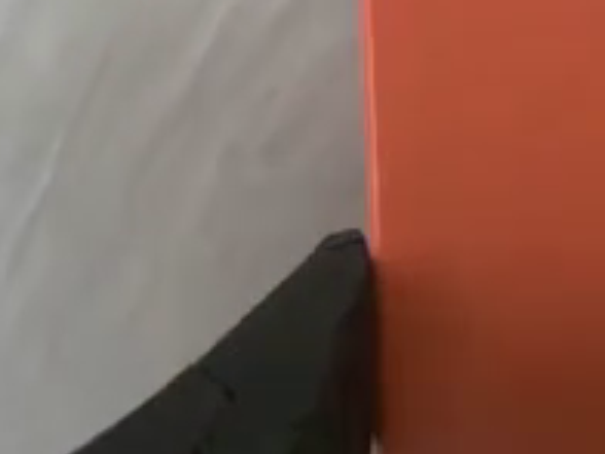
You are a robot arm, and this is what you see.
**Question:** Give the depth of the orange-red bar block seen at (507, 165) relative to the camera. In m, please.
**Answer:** 0.093 metres.

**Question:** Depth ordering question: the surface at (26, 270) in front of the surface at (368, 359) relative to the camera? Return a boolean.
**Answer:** False

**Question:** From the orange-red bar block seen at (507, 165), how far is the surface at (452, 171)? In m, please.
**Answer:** 0.005 metres.

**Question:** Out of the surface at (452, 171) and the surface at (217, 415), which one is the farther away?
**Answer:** The surface at (452, 171).

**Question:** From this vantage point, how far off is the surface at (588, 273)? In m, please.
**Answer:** 0.093 metres.

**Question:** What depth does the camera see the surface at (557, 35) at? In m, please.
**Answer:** 0.090 metres.

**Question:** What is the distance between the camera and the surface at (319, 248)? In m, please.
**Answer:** 0.105 metres.

